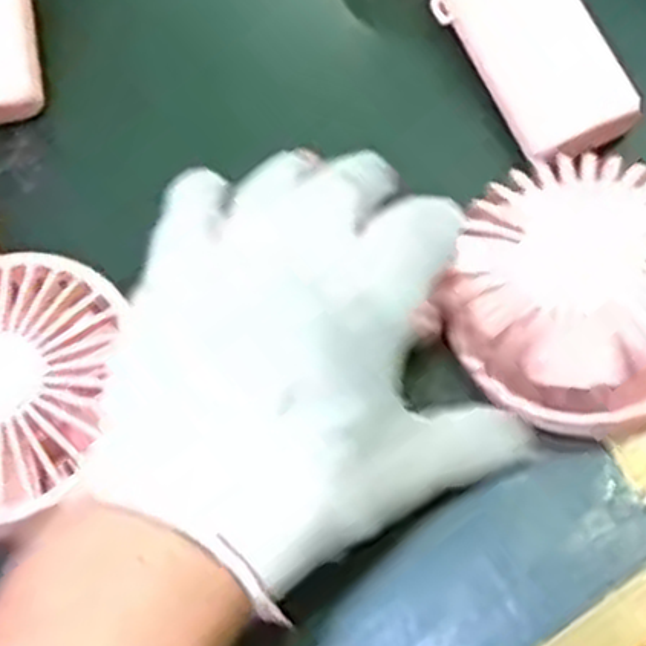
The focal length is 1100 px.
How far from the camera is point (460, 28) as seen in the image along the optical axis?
0.399 metres

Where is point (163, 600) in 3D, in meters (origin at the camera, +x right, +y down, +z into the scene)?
(-0.037, 0.065, 0.269)

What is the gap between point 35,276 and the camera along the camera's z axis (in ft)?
1.194

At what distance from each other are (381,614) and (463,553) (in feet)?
0.104

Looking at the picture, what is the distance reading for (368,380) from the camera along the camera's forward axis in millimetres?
309

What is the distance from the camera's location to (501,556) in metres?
0.349

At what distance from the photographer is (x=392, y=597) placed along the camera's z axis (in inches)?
13.86

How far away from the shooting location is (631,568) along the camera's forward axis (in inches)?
13.49

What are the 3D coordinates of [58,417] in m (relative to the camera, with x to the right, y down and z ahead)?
(-0.079, 0.028, 0.340)

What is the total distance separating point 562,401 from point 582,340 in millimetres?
21

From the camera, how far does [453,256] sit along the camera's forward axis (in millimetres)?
343

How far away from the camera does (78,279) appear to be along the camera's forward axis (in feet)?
1.188

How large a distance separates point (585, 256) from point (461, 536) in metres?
0.099

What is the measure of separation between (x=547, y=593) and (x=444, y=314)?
92mm

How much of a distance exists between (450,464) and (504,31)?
162mm

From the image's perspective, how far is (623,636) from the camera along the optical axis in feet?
1.111

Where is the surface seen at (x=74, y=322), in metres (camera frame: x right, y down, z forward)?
(-0.078, -0.001, 0.354)
